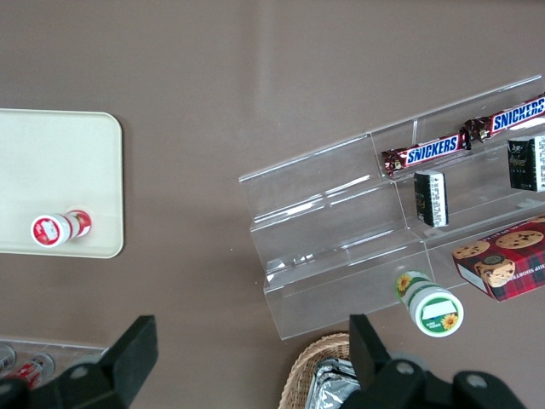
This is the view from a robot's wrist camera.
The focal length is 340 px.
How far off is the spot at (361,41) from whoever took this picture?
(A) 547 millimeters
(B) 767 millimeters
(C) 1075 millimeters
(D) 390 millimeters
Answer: A
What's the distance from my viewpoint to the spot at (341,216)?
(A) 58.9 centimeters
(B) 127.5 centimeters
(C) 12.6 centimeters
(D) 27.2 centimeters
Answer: A
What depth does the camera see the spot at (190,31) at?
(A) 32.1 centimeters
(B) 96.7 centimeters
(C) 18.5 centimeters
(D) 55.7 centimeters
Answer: D
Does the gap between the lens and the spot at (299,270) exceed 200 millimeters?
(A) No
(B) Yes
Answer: B
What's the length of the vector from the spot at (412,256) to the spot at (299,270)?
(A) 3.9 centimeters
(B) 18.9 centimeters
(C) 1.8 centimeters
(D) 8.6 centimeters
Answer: B
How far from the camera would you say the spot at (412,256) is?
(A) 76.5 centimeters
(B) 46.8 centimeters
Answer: B
